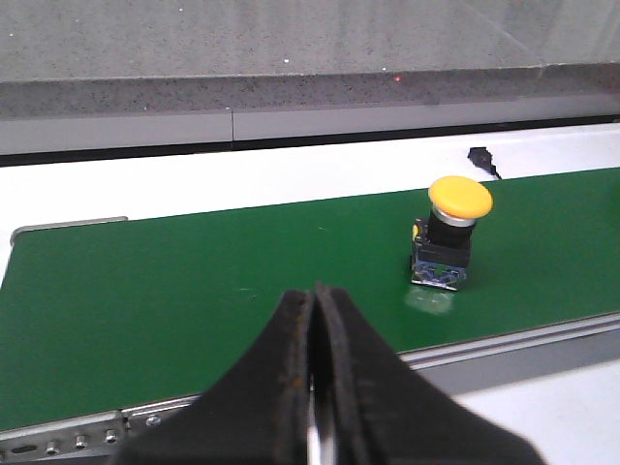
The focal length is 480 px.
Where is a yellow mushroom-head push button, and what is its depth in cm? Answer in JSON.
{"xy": [442, 241], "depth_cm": 32.6}
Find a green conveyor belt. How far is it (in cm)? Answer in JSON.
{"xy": [134, 312], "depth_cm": 30.5}
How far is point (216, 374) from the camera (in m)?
0.278
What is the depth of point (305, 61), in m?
0.537
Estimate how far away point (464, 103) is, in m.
0.593
